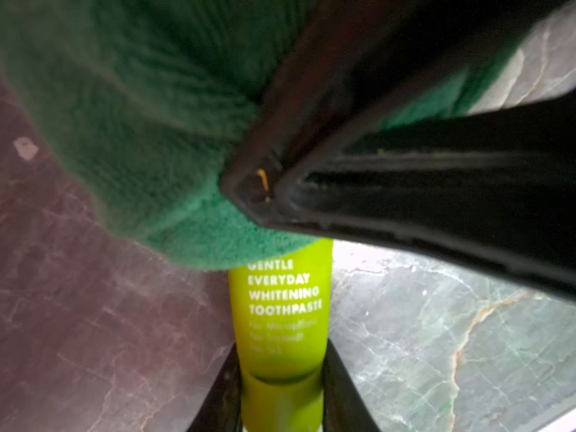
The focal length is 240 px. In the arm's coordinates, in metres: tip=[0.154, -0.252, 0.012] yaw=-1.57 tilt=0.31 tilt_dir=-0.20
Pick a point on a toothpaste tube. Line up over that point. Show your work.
Toothpaste tube: at (281, 317)
Going straight down, the gripper lands at: (282, 351)
Gap right in the picture ~ -0.001 m
Gap up in the picture ~ 0.026 m
Picture right, in the arm's axes = (cos(yaw), sin(yaw)) = (cos(-1.57), sin(-1.57)) = (0.001, -1.000)
Picture up, in the arm's axes = (-sin(yaw), cos(yaw)) = (1.000, 0.001)
Move = gap right * picture right + gap up * picture up = -0.001 * (0.001, -1.000) + 0.026 * (1.000, 0.001) = (0.026, 0.001) m
Target = tip + move = (0.154, -0.252) + (0.026, 0.001) = (0.180, -0.251) m
Length of the move = sqrt(0.026**2 + 0.001**2) = 0.026 m
Lined up to begin with (within 0.02 m)? 0.026 >= 0.02, so no
